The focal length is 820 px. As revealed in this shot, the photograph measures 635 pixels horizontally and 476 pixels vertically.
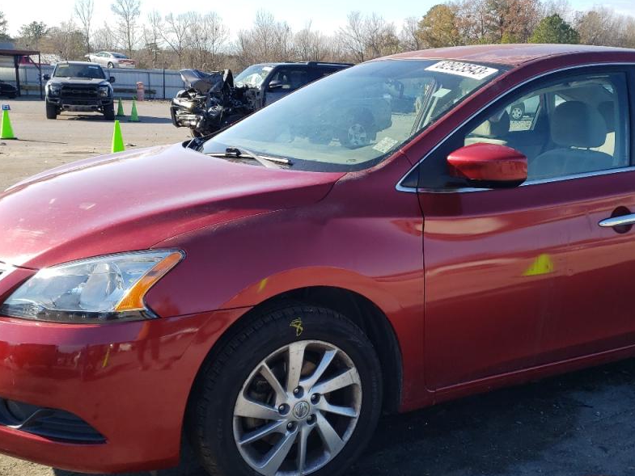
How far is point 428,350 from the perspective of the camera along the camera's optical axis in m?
3.40

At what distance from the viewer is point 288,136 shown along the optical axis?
13.3 feet

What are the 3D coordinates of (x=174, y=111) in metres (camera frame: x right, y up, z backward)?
(-4.26, 3.76, -25.19)

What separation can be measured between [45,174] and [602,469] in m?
2.93

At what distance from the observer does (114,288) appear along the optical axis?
283 centimetres

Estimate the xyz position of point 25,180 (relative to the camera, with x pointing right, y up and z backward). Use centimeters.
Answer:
(-140, 27, -410)

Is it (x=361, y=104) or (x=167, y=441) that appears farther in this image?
(x=361, y=104)

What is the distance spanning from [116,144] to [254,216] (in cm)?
1251

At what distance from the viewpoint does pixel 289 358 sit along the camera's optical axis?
10.1 ft

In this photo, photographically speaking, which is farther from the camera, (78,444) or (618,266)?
(618,266)

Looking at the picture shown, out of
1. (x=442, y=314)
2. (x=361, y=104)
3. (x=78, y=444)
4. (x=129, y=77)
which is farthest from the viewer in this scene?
(x=129, y=77)

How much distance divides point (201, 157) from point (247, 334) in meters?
1.23

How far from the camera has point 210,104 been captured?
17.1 m

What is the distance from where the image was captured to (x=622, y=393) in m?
4.33

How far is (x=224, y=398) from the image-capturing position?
294 cm

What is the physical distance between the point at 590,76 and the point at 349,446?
2.21 m

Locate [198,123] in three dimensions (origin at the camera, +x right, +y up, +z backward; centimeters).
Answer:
(-257, 249, -1825)

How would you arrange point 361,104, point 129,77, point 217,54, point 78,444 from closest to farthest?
point 78,444 → point 361,104 → point 129,77 → point 217,54

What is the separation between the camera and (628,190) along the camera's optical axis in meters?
3.90

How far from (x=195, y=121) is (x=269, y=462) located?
1872cm

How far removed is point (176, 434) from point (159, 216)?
2.60 feet

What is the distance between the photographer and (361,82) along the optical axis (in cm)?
432

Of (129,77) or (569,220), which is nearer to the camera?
(569,220)
